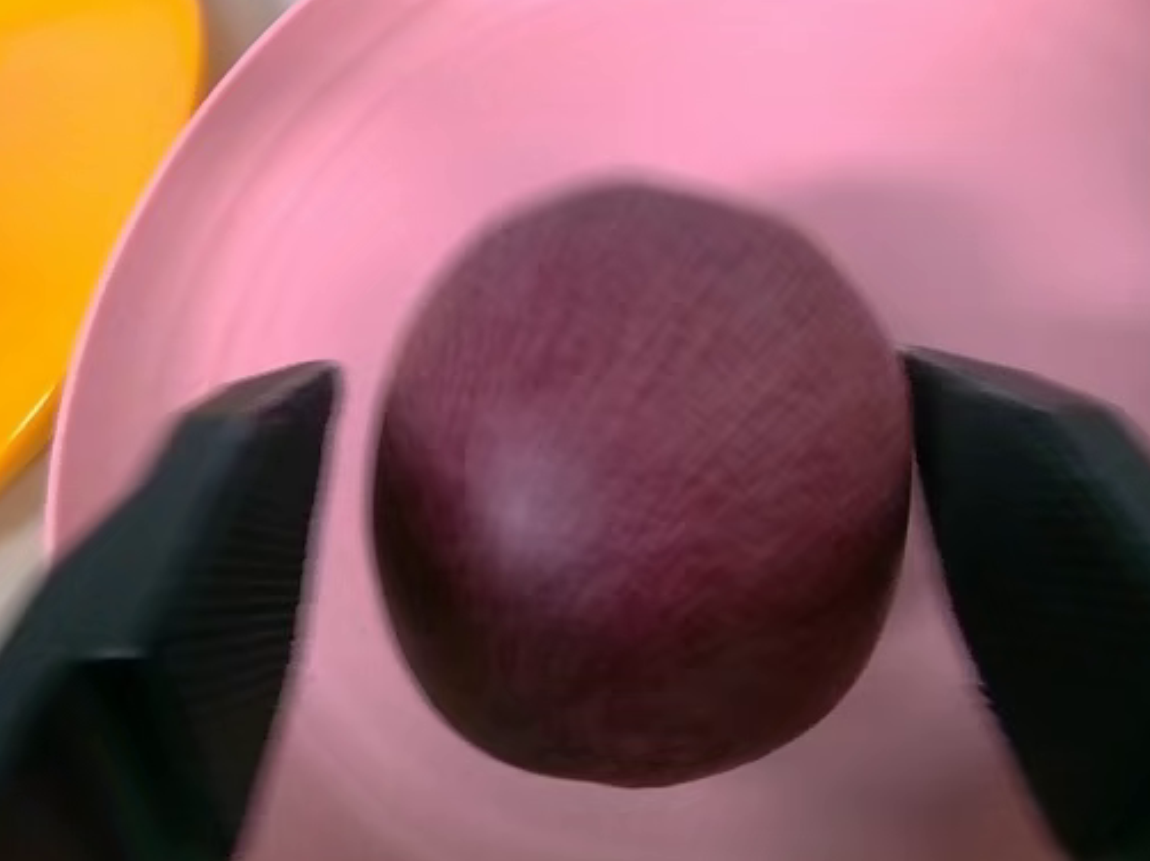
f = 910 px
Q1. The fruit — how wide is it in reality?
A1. Somewhere near 4.9 centimetres.

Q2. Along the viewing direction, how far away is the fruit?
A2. 7.3 centimetres or so.

